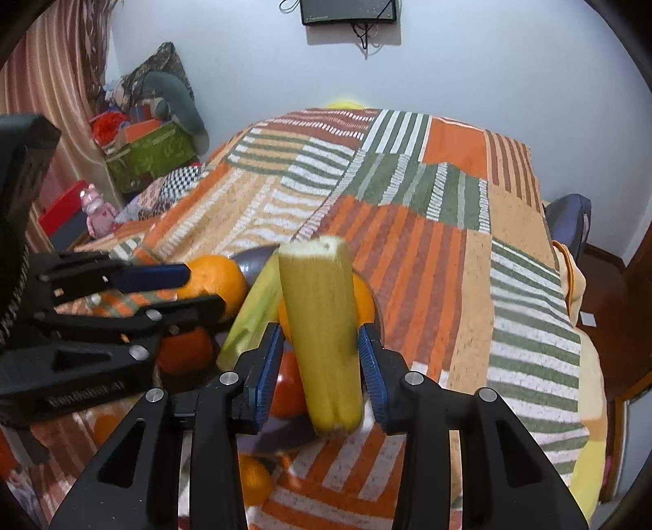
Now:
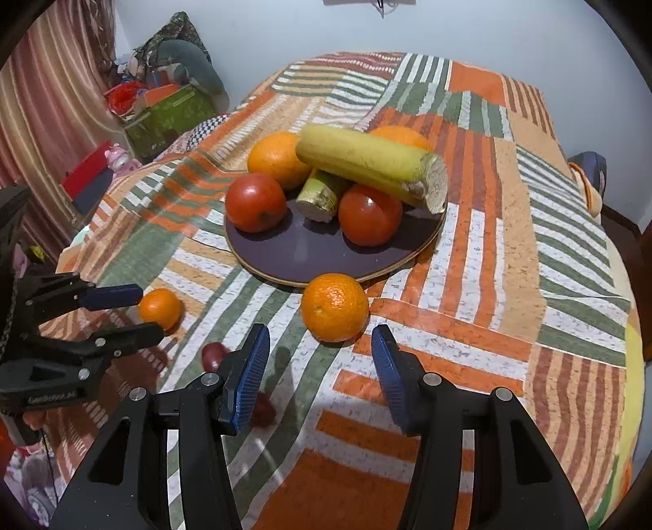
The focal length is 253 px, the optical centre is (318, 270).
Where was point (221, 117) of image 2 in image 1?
[191, 171]
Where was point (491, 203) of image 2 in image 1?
[440, 348]
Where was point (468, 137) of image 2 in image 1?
[435, 234]
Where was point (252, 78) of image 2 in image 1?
[232, 119]
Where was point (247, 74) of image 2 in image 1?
[228, 115]
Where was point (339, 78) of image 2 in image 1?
[299, 150]
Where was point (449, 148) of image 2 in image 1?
[409, 258]
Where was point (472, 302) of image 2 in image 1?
[378, 486]
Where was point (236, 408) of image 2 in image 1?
on the gripper
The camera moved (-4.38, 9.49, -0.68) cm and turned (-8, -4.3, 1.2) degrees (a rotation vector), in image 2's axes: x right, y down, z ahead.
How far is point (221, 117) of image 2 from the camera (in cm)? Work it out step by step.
In image 1: (191, 171)
Lens distortion: too large to triangulate
Estimated depth ≈ 70.9 cm
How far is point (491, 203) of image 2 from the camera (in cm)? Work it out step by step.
In image 1: (440, 348)
Lens distortion: too large to triangulate
Estimated depth ≈ 18.1 cm
